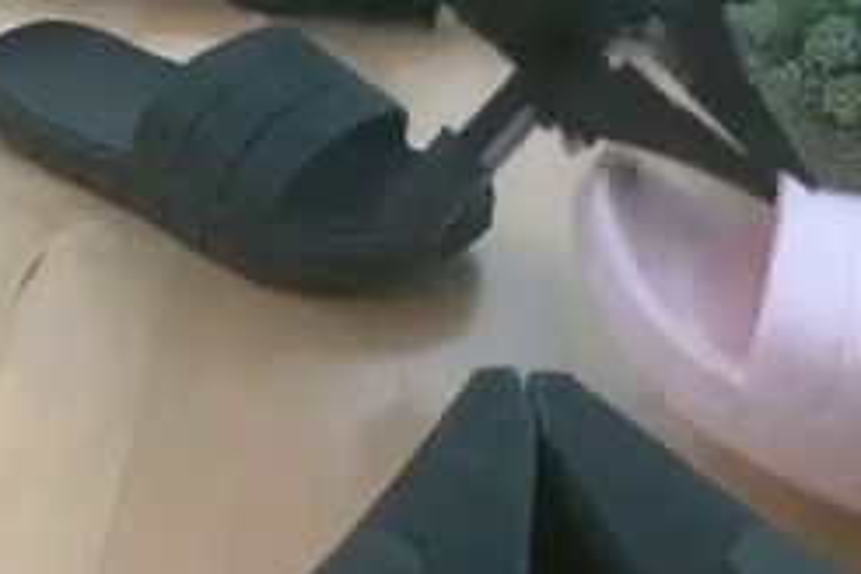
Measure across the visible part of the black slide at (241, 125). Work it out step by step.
Actual span ~ 9.9 cm
Edge pixels: (179, 241), (292, 31)
Span in the image = sqrt((292 - 179)**2 + (241 - 31)**2) = 238 px
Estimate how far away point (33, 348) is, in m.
0.389
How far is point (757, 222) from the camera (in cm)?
37.8
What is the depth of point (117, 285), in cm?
42.3
